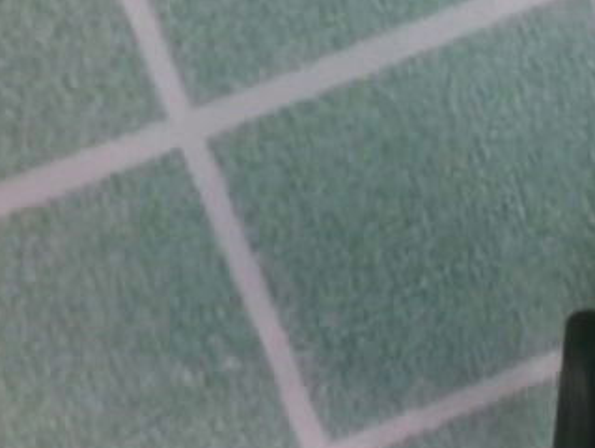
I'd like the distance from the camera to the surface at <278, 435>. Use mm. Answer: 115 mm
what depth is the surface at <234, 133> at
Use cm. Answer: 10.9 cm
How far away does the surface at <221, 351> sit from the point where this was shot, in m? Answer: 0.113 m
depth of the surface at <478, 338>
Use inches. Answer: 4.5 in
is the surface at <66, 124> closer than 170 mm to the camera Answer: Yes
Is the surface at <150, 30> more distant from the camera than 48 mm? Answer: Yes
